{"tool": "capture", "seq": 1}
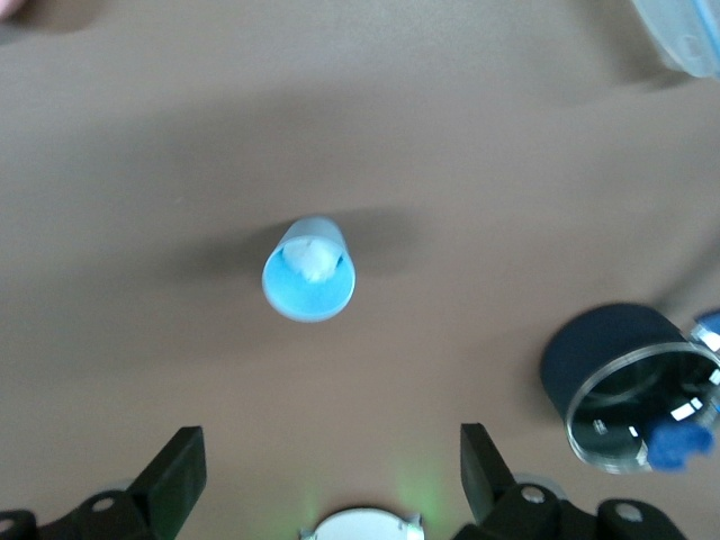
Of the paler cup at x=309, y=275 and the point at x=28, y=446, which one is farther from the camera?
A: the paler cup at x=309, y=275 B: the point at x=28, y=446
B: the point at x=28, y=446
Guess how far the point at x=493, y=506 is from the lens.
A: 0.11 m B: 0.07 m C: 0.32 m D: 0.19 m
A: 0.11 m
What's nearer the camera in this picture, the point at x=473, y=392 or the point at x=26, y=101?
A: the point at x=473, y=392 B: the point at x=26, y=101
B: the point at x=26, y=101
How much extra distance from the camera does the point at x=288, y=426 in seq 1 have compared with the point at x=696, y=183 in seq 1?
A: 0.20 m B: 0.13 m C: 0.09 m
B: 0.13 m
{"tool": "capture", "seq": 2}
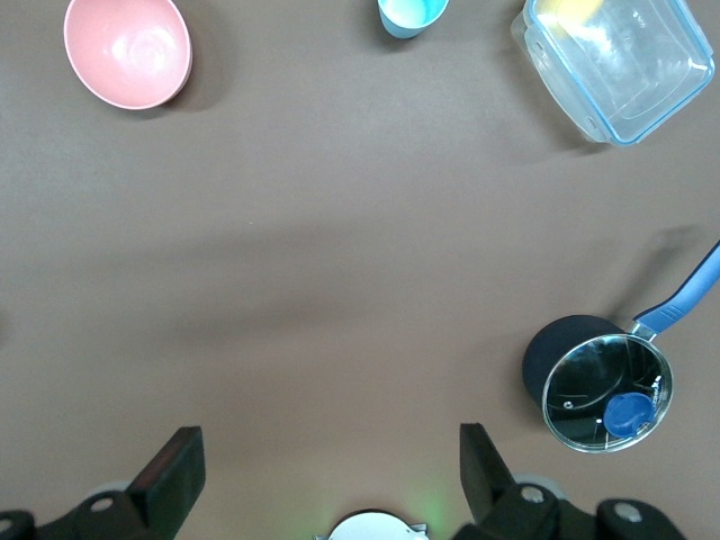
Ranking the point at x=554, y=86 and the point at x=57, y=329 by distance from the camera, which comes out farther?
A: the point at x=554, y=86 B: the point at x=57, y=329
B: the point at x=57, y=329
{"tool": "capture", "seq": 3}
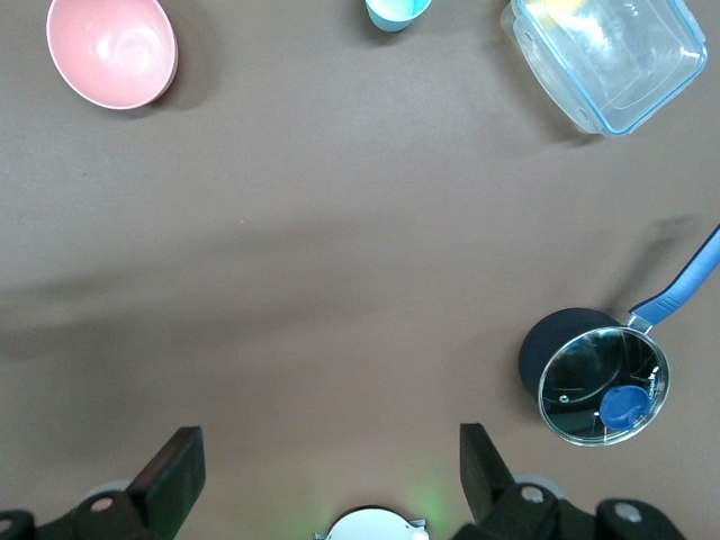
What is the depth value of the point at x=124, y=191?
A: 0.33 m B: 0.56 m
B: 0.56 m
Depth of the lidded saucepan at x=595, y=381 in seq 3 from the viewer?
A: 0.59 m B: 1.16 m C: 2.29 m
A: 0.59 m
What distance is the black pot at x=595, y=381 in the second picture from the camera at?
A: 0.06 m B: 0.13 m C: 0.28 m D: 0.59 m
D: 0.59 m
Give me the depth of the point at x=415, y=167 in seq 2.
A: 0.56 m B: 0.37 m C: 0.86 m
A: 0.56 m
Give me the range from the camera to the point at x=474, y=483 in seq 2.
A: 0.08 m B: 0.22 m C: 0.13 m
C: 0.13 m
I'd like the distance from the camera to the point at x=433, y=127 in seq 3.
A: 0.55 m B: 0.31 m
A: 0.55 m
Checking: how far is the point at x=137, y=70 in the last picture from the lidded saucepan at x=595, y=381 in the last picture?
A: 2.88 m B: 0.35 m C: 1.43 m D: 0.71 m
D: 0.71 m
